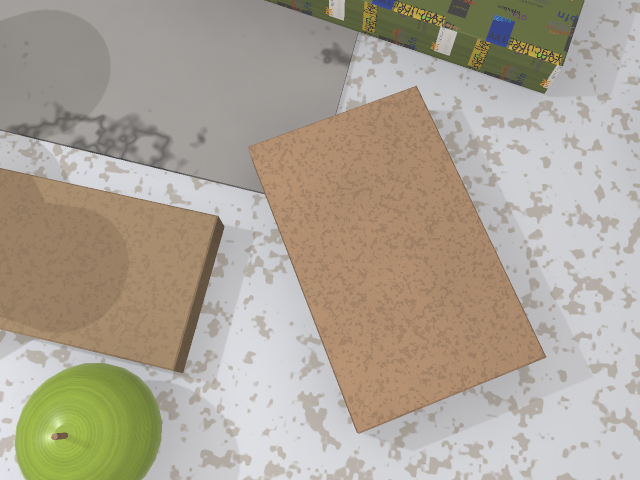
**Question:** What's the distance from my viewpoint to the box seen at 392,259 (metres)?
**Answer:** approximately 0.298 m

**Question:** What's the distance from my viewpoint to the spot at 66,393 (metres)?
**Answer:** approximately 0.261 m

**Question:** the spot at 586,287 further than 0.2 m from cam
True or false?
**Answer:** true

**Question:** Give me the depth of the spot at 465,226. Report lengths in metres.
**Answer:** approximately 0.302 m

